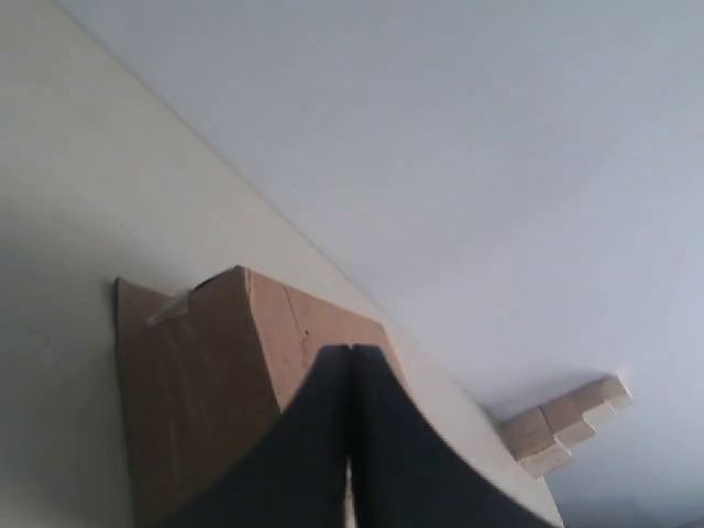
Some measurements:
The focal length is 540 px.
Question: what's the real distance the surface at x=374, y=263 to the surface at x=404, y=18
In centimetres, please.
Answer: around 35.1 centimetres

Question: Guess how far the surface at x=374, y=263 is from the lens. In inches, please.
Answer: around 31.5 inches

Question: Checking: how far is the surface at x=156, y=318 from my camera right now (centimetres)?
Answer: around 33.3 centimetres

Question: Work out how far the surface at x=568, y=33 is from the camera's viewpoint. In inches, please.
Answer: around 23.4 inches

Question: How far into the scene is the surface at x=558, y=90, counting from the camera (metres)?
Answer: around 0.637 metres

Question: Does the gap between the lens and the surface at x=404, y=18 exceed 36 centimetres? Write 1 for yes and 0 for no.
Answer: 1

